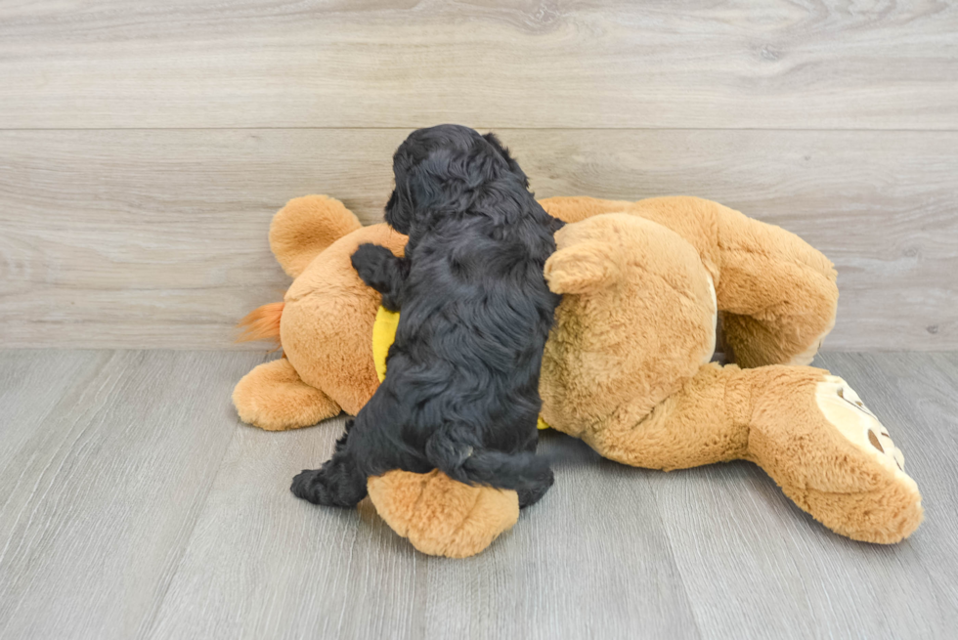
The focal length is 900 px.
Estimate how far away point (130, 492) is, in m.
0.770
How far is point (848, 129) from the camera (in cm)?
86.8
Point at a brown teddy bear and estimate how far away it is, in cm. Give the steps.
Pixel: (609, 362)
Endpoints: (247, 322), (853, 391)
Apparent size = sqrt((853 - 247)**2 + (391 - 322)**2) = 610 px
Actual size ~ 51.0 cm
Depth = focal length * actual size / apparent size = 900 * 51.0 / 610 = 75.2 cm
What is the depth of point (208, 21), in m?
0.843
